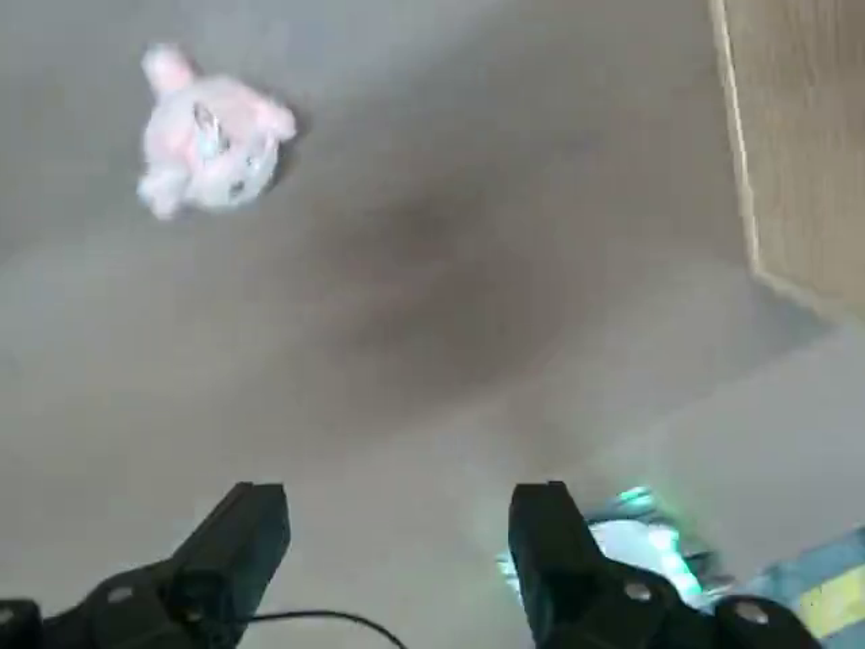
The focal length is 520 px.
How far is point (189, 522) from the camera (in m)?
0.515
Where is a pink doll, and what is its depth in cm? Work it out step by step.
Position in the image: (214, 134)
Edge pixels: (155, 215), (229, 78)
Span in pixels = √((229 - 155)² + (215 - 78)²) = 156 px
Physical span ≈ 9.6 cm
Depth = focal length × physical span / span in pixels = 520 × 9.6 / 156 = 32.0 cm
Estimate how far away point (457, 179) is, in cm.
40.7
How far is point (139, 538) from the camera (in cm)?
51.3
